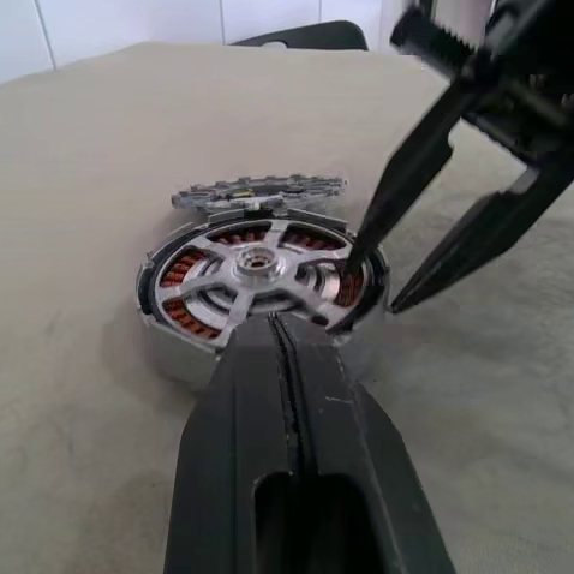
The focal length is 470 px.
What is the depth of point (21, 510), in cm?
13.5
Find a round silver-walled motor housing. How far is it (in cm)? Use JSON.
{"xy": [259, 268], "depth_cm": 17.4}
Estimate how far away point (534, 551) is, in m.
0.111
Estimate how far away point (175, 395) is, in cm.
16.9
